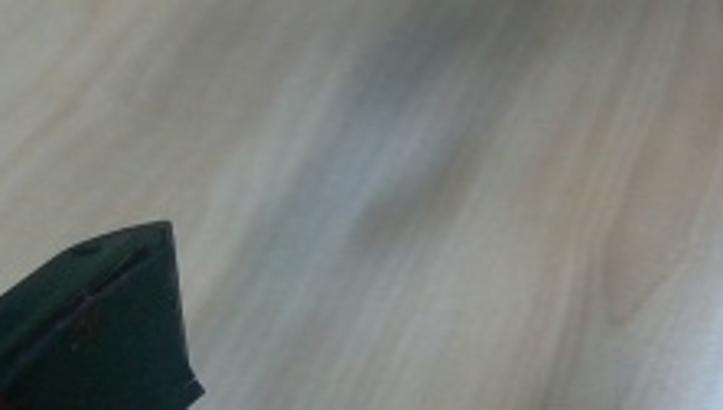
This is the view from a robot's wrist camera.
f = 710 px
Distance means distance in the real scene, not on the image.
How far is the spot at pixel (356,79) to the spot at pixel (444,222)?
Answer:
6.4 cm.
Estimate the distance from the camera to the spot at pixel (444,222).
Answer:
21.3 cm.
the depth at the spot at pixel (522,183)?
Answer:
21.5 cm.
the depth at the spot at pixel (271,141)?
Answer:
23.8 cm.
camera-to-spot at pixel (356,79) minus camera-to-spot at pixel (317,343)?
Answer:
4.6 cm.
